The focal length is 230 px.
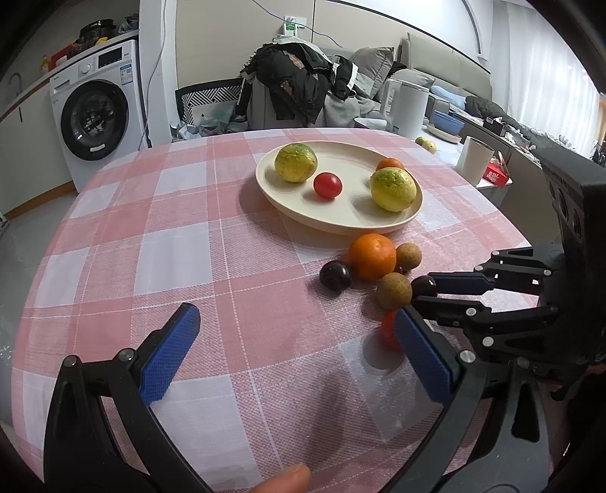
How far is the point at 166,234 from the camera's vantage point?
22.2 cm

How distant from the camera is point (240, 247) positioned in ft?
0.705

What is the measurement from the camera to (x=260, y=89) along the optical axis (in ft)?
3.449

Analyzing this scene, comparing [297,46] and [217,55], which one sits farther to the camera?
[217,55]

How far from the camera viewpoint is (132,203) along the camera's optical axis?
26.2 centimetres

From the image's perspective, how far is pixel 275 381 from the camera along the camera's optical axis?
0.429 feet

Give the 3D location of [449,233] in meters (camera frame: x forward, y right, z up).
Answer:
(0.241, 0.186, 0.006)

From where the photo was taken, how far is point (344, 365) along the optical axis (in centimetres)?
14.0

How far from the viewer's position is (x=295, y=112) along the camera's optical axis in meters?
1.005

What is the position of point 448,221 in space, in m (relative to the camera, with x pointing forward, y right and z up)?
(0.259, 0.199, 0.022)

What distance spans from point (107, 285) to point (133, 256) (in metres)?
0.043

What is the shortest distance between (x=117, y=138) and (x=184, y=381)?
1.439 m

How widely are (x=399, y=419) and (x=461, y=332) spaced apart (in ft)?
0.307

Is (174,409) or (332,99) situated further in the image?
(332,99)

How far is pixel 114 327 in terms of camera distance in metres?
0.140

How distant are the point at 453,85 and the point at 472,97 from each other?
2.522ft

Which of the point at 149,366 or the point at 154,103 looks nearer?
the point at 149,366

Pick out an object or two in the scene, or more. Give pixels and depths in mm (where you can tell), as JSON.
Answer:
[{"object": "washing machine", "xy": [95, 118]}, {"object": "small red tomato", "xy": [328, 185], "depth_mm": 254}, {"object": "round table", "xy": [152, 243], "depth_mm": 212}, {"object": "white kettle", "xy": [409, 106], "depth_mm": 695}, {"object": "cream plate", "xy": [379, 224]}]
